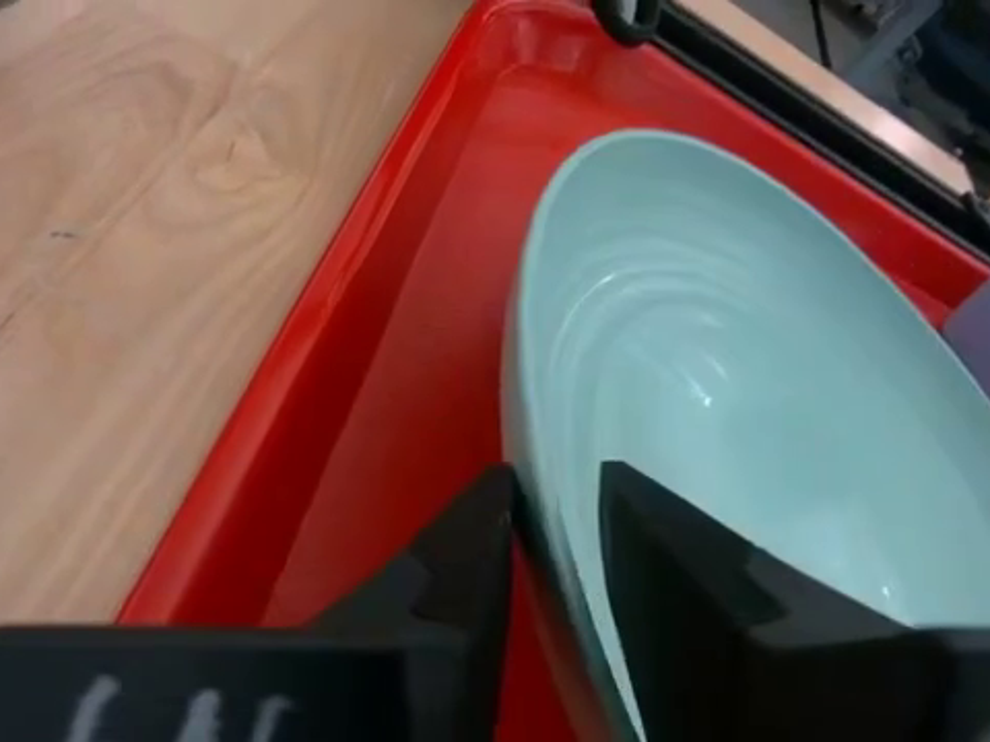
(1) Can you confirm the large round pale turquoise plate @ (795, 495) lies to the right of the end effector?
a: No
b: Yes
Solution: b
(2) Distance the end effector must still advance to come level with the large round pale turquoise plate @ (795, 495)?
a: 8.3 in
b: 5.5 in
c: 2.5 in
d: 3.7 in
Solution: c
(3) Based on the wrist camera, what up or down move of the end effector aligns it with the large round pale turquoise plate @ (795, 495)?
a: up by 1.6 in
b: down by 1.6 in
Solution: b
